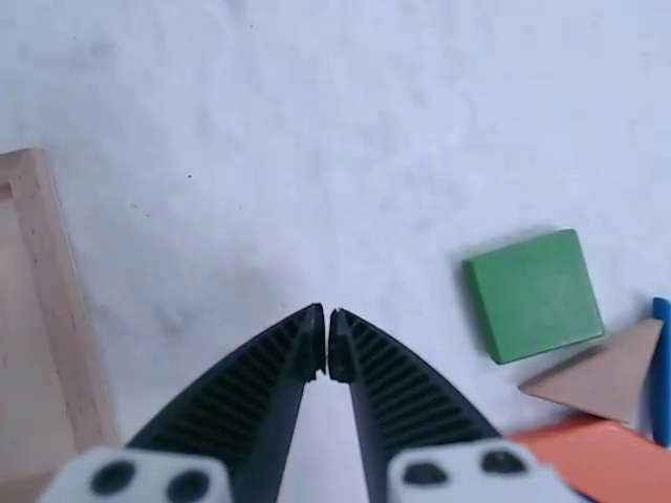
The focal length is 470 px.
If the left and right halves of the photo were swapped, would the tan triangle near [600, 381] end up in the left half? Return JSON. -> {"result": "yes"}
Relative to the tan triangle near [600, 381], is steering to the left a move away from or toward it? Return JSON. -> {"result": "away from"}
